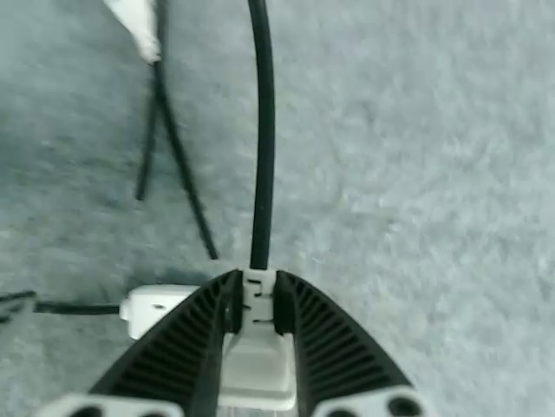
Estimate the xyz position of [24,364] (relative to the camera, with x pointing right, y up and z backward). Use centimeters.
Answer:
(-16.1, -9.5, -23.9)

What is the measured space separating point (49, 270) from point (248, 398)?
0.18 metres

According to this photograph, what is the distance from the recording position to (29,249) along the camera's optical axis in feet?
0.79

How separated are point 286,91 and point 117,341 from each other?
0.595ft

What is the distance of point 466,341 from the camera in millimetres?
222

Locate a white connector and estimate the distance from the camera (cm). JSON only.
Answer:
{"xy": [256, 369], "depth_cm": 12.0}

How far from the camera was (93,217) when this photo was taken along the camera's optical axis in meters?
0.24

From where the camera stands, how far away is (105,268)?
23.7 cm

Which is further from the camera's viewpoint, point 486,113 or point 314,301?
point 486,113

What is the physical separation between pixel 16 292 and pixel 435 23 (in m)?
0.30

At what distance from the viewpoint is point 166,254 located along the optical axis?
23.5 cm

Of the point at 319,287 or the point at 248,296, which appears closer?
the point at 248,296

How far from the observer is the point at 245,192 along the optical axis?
0.23m

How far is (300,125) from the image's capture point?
23.4 cm

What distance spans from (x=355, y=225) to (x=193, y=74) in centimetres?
13.4

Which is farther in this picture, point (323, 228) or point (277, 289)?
point (323, 228)

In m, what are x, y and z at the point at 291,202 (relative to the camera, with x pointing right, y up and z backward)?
(0.003, 0.004, -0.232)

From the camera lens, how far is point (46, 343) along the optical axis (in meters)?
0.24
